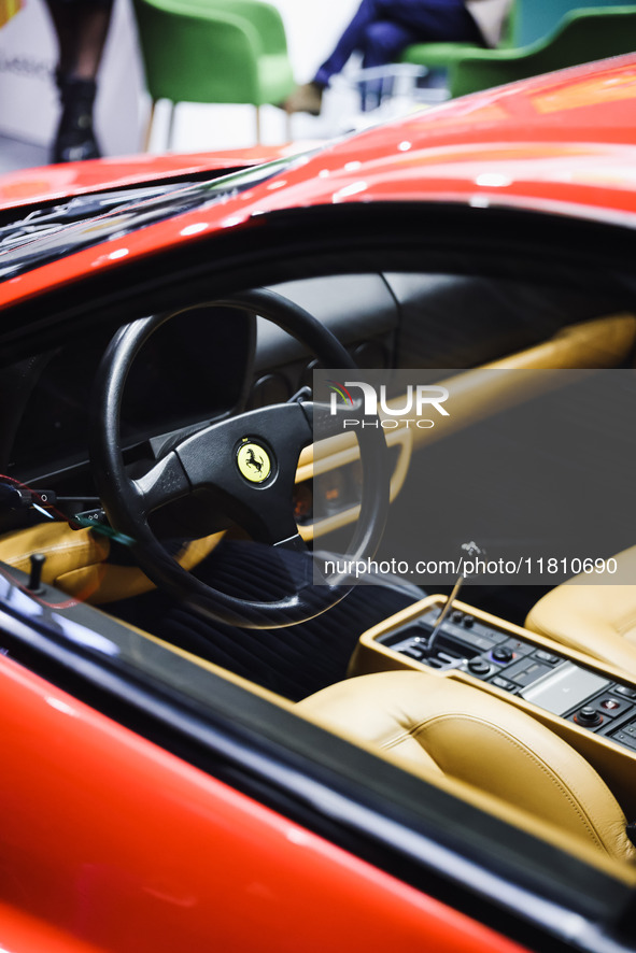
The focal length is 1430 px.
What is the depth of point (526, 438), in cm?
187.3
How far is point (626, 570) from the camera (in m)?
1.561
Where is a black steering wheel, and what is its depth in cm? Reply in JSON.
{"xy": [234, 473], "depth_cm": 145.4}
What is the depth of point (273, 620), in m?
1.421
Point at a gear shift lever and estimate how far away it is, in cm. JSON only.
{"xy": [455, 591], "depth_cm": 160.6}
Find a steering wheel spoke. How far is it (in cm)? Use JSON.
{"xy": [161, 483], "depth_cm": 139.8}
